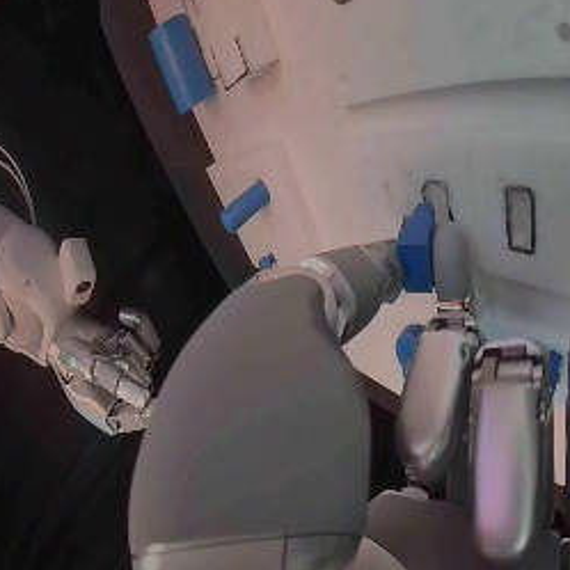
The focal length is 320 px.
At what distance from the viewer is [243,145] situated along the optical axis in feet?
0.781

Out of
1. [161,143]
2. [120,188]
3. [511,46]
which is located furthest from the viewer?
[120,188]

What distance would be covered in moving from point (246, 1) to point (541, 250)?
0.168 meters

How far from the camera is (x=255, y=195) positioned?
221mm

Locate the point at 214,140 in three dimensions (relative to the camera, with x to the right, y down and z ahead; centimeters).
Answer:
(-6.7, -10.1, 27.8)

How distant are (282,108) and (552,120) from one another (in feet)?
0.471

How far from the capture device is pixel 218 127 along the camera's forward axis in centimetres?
25.8

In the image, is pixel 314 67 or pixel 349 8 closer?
pixel 349 8

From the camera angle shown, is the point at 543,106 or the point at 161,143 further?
the point at 161,143

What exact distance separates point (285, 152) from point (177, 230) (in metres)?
0.535

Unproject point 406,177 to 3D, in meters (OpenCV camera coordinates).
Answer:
(0.050, -0.038, 0.126)

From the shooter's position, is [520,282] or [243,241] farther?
[243,241]

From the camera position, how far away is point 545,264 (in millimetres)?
88

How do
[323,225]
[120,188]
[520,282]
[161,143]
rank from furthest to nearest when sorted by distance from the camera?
[120,188], [161,143], [323,225], [520,282]

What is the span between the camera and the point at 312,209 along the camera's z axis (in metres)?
0.209

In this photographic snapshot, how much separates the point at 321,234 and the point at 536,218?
14.8cm

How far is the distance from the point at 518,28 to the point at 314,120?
11.3 centimetres

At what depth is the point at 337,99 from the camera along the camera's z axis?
134mm

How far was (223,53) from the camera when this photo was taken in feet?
0.547

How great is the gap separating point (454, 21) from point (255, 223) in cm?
21.8

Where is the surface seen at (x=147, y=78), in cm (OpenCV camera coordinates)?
(-17.8, -19.5, 35.1)

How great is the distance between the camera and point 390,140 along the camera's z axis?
0.408ft

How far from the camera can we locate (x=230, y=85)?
0.174 metres
